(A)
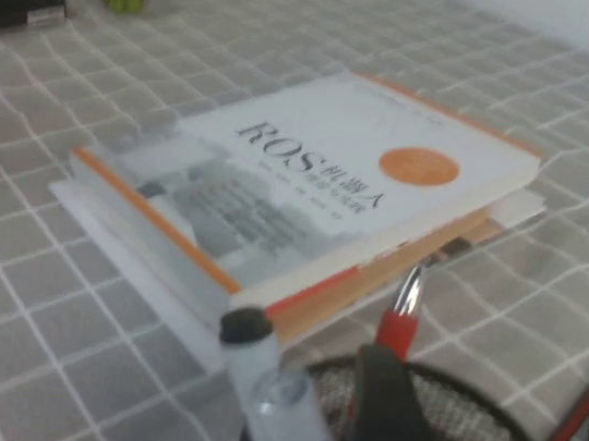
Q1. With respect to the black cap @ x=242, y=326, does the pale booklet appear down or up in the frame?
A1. Up

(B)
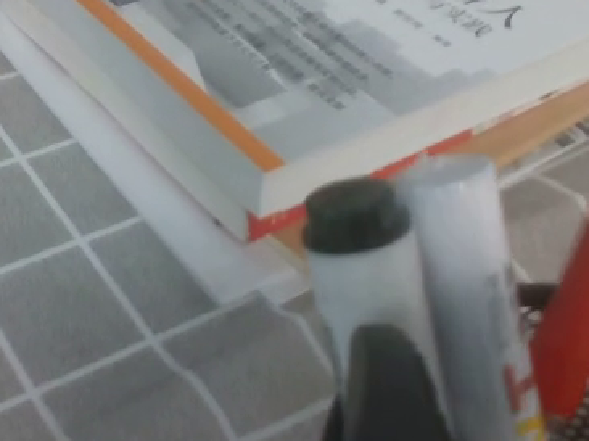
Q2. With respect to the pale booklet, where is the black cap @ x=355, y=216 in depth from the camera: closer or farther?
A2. Closer

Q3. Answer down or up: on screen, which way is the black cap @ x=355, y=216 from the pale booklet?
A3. Down

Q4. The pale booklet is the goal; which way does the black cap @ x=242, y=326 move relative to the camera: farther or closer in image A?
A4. Farther

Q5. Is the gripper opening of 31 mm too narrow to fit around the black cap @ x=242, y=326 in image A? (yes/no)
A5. No

